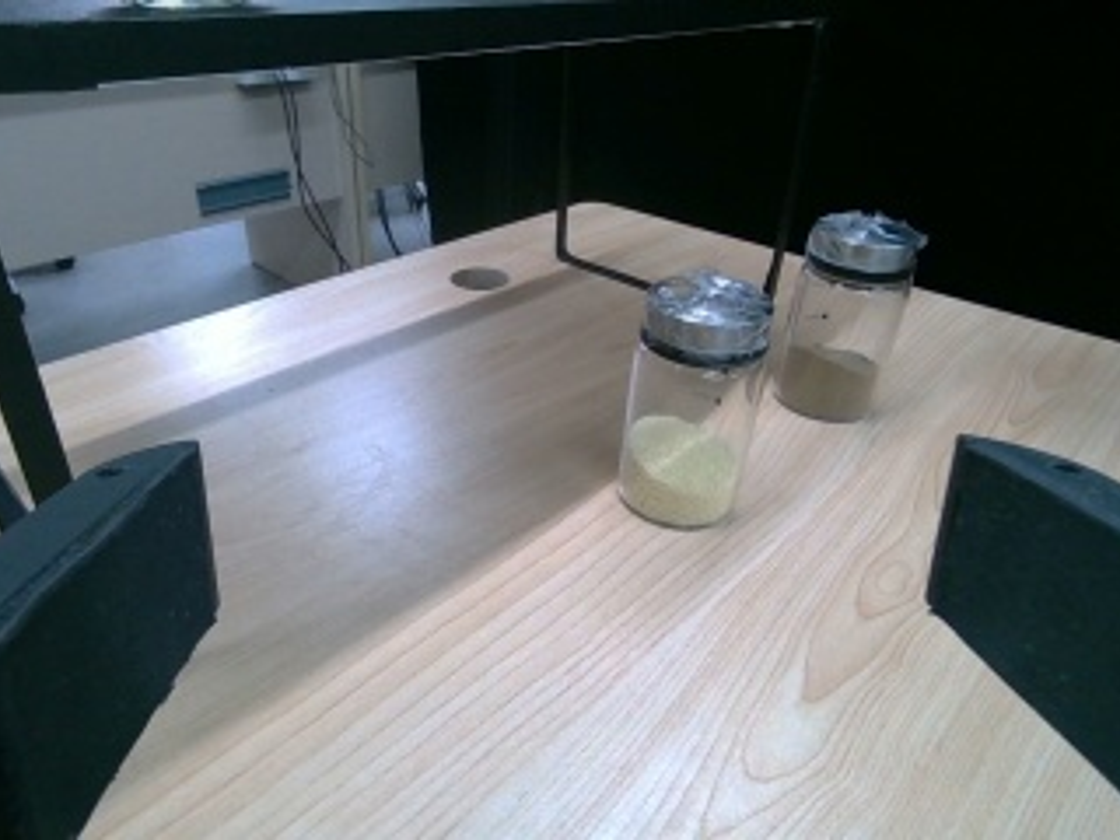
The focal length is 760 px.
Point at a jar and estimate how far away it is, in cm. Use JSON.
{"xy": [708, 313], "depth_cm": 34.8}
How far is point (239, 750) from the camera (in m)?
0.29
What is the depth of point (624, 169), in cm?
127.0
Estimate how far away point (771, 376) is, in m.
0.56
